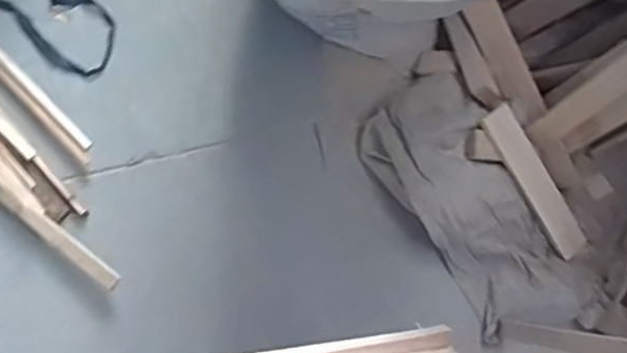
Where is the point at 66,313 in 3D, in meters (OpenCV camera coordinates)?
(-0.494, 0.274, 1.341)

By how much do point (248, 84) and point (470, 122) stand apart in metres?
0.496

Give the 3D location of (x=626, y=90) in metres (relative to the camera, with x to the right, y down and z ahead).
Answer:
(0.611, -0.168, 1.272)

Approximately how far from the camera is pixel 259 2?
1498 millimetres

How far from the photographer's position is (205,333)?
137.7 centimetres

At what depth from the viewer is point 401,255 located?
1.384 metres

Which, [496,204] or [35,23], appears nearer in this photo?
[496,204]

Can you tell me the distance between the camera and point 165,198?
4.734ft

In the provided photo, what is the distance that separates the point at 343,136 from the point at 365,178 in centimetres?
10.4

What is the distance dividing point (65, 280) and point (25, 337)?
131mm

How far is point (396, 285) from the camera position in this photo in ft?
4.523

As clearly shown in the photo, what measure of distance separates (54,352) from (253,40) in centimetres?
77.0

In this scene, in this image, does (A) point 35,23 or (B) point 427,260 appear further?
(A) point 35,23

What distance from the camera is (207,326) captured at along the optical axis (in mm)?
1383

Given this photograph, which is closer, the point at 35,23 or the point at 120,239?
the point at 120,239

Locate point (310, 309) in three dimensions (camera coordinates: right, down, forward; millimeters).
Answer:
(-6, 280, 1400)

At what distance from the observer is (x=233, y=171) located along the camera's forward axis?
4.747 feet

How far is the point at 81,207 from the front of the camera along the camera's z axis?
4.629 ft

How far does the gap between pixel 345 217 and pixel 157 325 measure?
0.448 metres

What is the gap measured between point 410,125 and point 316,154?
225 mm

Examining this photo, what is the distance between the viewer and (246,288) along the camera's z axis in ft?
4.630
